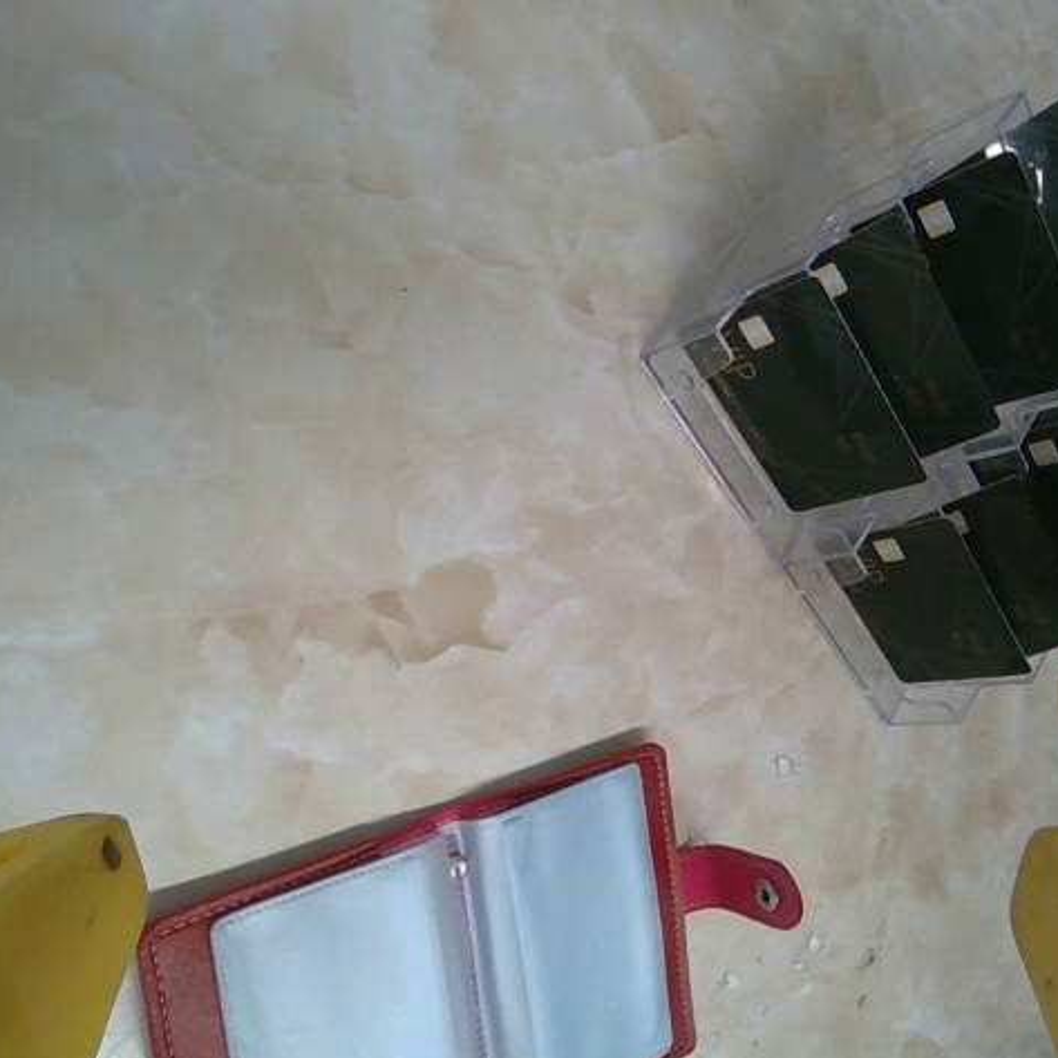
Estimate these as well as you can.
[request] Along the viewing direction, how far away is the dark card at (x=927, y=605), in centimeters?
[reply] 34.4
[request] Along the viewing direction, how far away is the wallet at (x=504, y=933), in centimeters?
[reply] 24.7
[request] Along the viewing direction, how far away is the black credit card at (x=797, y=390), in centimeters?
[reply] 30.0
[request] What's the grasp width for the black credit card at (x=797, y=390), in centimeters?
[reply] 5.1
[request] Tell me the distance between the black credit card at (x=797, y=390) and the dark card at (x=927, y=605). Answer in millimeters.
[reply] 108
